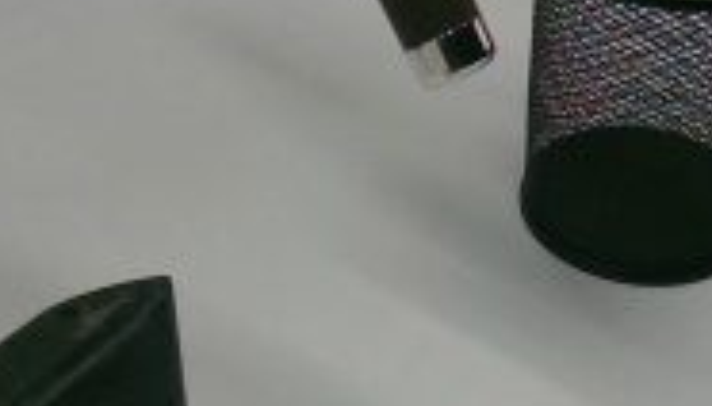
Of point 377,384 and point 380,70, nearest the camera position is point 377,384.
Comparing point 354,1 and point 101,193, the more distant object is point 354,1.
The nearer to the camera, of point 576,315 and point 449,78, is point 449,78.
The distance separating point 132,13 and point 380,70 is roughly 13.1 cm.
